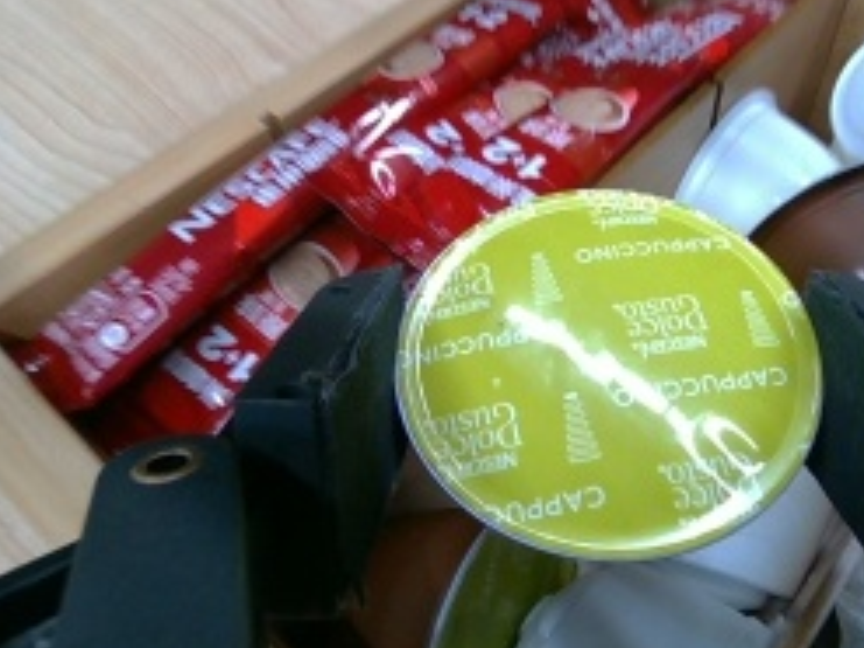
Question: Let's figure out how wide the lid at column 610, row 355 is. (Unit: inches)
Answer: 1.9 in

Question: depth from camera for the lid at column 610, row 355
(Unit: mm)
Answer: Looks like 87 mm.

